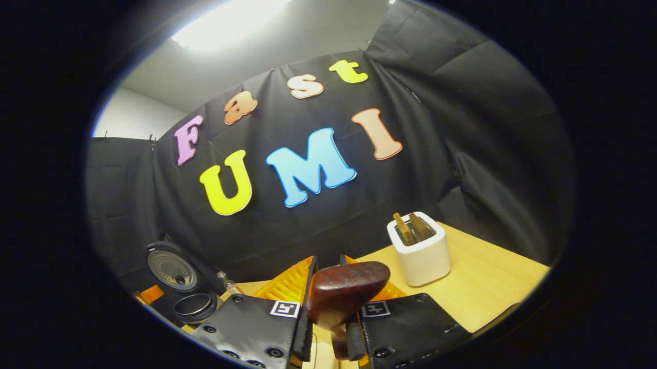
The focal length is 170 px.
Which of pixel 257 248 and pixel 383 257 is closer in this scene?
pixel 383 257

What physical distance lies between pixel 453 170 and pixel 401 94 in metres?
0.567

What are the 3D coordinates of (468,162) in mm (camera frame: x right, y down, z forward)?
(662, -143, 575)

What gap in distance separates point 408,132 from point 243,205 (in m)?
0.921

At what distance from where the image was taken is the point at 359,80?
0.796m

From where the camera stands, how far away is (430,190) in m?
0.739

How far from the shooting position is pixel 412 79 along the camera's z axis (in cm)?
65.3

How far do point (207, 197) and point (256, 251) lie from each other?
0.409m

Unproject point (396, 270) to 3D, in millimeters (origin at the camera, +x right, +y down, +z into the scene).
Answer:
(218, 308, 449)

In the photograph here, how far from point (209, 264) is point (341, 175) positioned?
2.963 feet

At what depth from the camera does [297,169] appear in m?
0.721

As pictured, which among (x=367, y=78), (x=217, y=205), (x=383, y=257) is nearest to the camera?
(x=383, y=257)

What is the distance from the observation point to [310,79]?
30.82 inches

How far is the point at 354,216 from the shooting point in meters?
0.717

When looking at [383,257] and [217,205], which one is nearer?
[383,257]

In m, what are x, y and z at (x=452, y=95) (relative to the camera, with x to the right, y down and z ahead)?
(0.570, -0.493, 0.486)

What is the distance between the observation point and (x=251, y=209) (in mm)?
699

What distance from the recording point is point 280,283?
90 mm

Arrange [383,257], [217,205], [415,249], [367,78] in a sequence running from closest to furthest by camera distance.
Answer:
[415,249]
[383,257]
[217,205]
[367,78]

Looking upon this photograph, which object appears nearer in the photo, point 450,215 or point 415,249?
point 415,249

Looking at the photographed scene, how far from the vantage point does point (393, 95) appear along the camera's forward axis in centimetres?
75.6

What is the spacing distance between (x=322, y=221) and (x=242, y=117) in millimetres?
760

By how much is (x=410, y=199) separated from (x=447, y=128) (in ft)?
1.542
